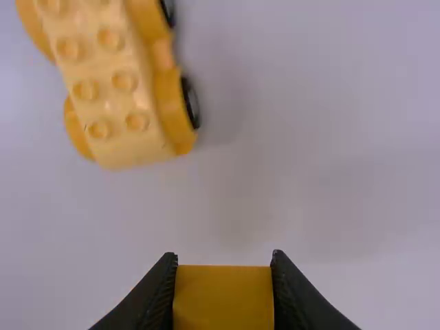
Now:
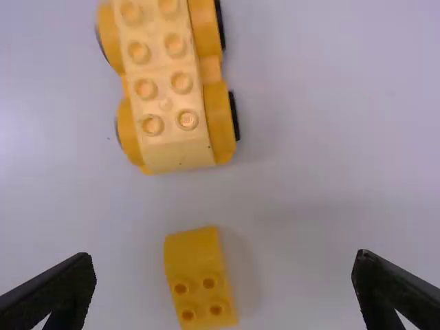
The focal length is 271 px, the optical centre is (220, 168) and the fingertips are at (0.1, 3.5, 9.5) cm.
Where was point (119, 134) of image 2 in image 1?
[69, 134]
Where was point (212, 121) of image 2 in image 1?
[164, 114]
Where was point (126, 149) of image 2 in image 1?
[79, 146]
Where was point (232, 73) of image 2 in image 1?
[186, 51]
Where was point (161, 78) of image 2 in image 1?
[101, 77]
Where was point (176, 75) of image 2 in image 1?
[116, 74]
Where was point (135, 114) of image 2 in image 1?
[79, 118]
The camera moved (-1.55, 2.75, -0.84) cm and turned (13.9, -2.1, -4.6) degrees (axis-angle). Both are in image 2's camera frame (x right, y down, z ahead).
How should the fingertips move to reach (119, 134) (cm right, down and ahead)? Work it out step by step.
In image 1: (69, 134)
Lens distortion: small
Without the rotation = (69, 134) rotated by (-13.9, 2.1, 4.6) degrees = (83, 189)
Parallax in y = 189 − 134 = 55 px
Pixels from centre = 189 − 168 = 21 px
Depth = (focal length × move down − pixels from centre × move ahead) / parallax = (271 × 2.75 − 21 × (-0.84)) / 55 = (745.25 − (-17.64)) / 55 = 762.89 / 55 = 13.9 cm
Right of the camera = (x − centre x) × depth / focal length = (119 − 220) × 13.9 / 271 = -5.2 cm
Down from the camera = (y − centre y) × depth / focal length = (134 − 168) × 13.9 / 271 = -1.7 cm
From the fingertips = (right, down, depth) − fingertips = (-5.2, -1.7, 13.9) − (0.1, 3.5, 9.5) = (-5.3, -5.2, 4.4) cm
Between the fingers? no
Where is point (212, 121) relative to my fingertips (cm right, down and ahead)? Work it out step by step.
In image 1: (164, 114)
Lens distortion: small
Without the rotation = (164, 114) rotated by (-13.9, 2.1, 4.6) degrees = (177, 177)
Parallax in y = 177 − 121 = 56 px
Pixels from centre = 177 − 168 = 9 px
Depth = (focal length × move down − pixels from centre × move ahead) / parallax = (271 × 2.75 − 9 × (-0.84)) / 56 = (745.25 − (-7.56)) / 56 = 752.81 / 56 = 13.4 cm
Right of the camera = (x − centre x) × depth / focal length = (212 − 220) × 13.4 / 271 = -0.4 cm
Down from the camera = (y − centre y) × depth / focal length = (121 − 168) × 13.4 / 271 = -2.3 cm
From the fingertips = (right, down, depth) − fingertips = (-0.4, -2.3, 13.4) − (0.1, 3.5, 9.5) = (-0.5, -5.8, 3.9) cm
Between the fingers? no
